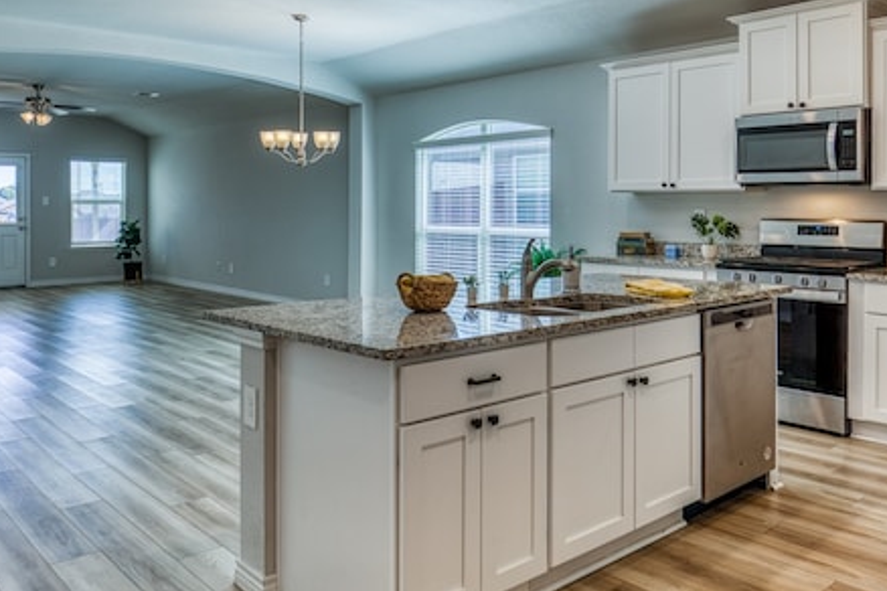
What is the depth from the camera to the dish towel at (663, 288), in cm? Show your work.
Edges: (624, 285), (694, 292)
Actual span across the line of sight ≈ 28.4 cm
Apparent span = √((694 - 624)² + (292 - 285)²) = 70 px
Focal length ≈ 800 px
Depth = focal length · actual span / apparent span = 800 · 28.4 / 70 = 324.6 cm
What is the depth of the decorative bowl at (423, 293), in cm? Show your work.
Edges: (395, 285), (458, 285)
Actual span across the line of sight ≈ 20.6 cm
Apparent span = 458 - 395 = 63 px
Depth = focal length · actual span / apparent span = 800 · 20.6 / 63 = 261.6 cm
